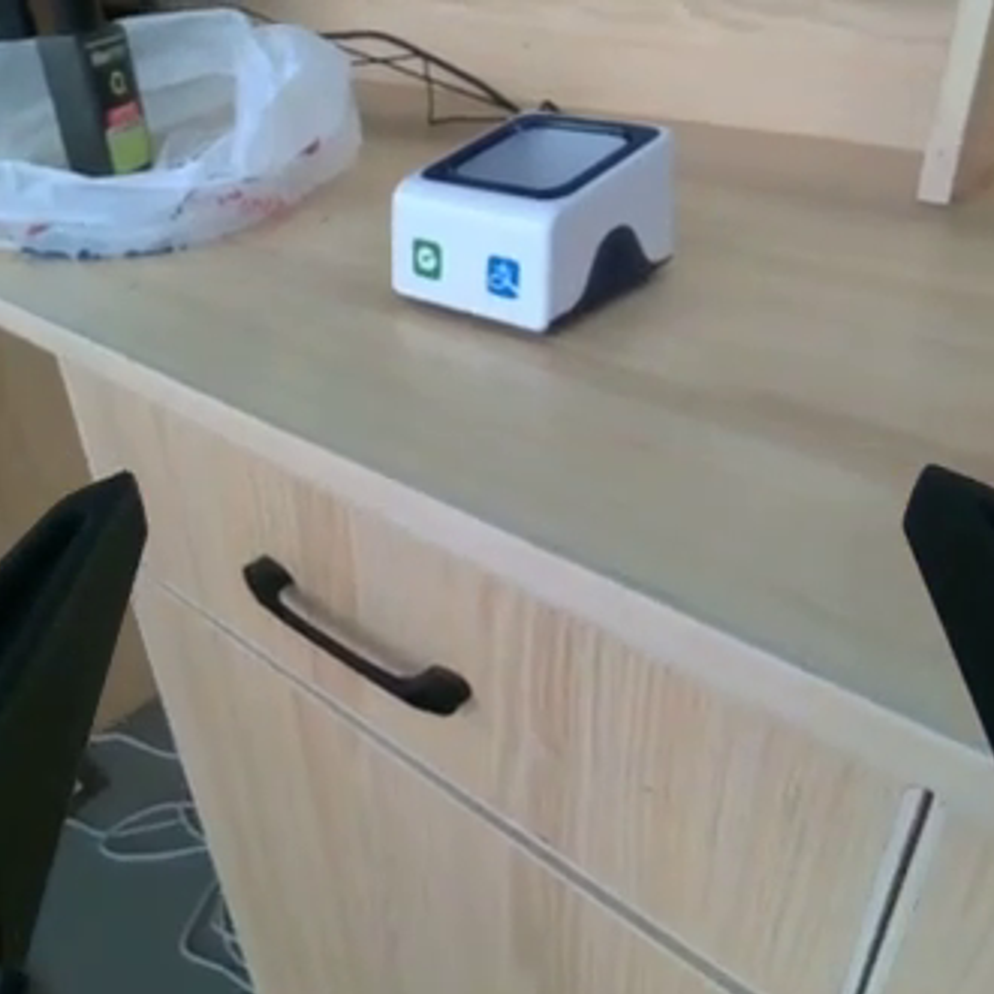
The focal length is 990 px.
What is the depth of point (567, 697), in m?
0.330
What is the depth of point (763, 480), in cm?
33.5
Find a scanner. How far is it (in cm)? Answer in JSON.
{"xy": [525, 221], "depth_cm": 41.8}
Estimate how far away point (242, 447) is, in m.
0.410
